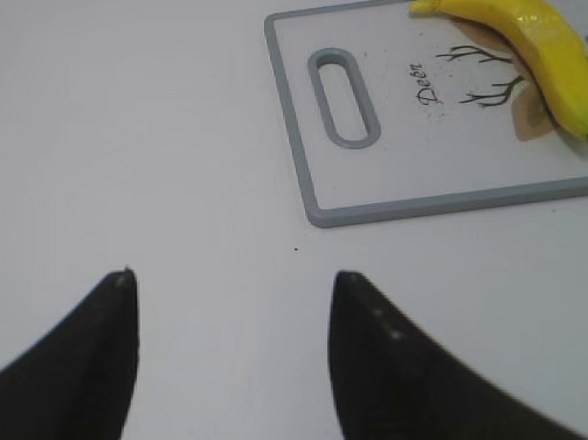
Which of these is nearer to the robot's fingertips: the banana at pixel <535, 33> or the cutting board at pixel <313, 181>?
The cutting board
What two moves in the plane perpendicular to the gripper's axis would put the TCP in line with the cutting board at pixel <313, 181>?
Right: 6.1 cm, down: 8.2 cm
